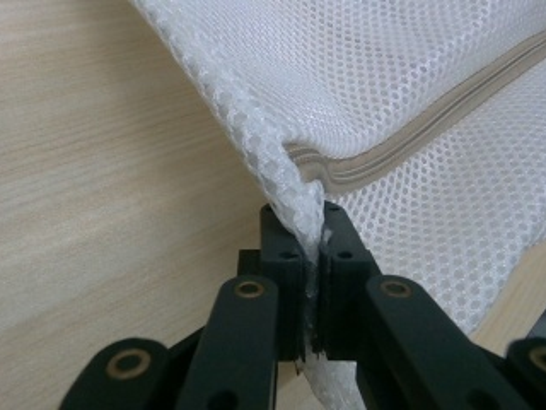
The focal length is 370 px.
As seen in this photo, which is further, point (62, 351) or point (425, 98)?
point (425, 98)

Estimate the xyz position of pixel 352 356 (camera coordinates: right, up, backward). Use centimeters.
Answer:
(1.7, -3.3, -8.0)

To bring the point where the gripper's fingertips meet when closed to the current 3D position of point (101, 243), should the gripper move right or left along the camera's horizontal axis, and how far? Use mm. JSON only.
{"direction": "left", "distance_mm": 60}

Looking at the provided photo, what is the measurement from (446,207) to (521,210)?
2.9 centimetres

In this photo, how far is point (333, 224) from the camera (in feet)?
0.30

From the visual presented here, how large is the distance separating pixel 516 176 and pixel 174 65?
0.15m

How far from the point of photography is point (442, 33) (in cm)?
16.6

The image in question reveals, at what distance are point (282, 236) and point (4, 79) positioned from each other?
10.2 centimetres

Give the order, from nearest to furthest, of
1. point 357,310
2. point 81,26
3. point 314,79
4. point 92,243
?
1. point 357,310
2. point 92,243
3. point 81,26
4. point 314,79

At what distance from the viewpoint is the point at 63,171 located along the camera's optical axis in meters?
0.11

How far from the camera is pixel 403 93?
0.15 metres

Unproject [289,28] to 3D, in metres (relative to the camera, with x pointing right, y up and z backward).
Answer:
(0.007, 0.079, -0.165)

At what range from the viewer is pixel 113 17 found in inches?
5.46

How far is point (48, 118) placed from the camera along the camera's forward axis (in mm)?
116

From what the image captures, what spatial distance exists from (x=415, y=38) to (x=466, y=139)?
2.07 inches

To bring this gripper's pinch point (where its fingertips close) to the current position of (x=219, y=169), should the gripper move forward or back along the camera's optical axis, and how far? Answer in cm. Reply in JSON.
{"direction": "forward", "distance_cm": 2.2}

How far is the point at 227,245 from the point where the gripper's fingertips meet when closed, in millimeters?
28

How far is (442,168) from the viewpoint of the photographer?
0.17 metres

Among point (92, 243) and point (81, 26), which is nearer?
point (92, 243)

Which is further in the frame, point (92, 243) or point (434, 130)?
point (434, 130)

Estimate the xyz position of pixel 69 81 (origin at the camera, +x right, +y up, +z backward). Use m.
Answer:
(-0.069, 0.042, -0.123)

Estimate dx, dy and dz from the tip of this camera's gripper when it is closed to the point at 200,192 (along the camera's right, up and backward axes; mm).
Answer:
(-34, 12, -16)

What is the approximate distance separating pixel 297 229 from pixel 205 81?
0.04 meters

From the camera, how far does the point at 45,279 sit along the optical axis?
0.10 meters

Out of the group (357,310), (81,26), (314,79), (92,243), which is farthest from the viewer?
(314,79)

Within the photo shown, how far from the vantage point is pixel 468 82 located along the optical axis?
181 millimetres

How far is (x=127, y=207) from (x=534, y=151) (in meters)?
0.18
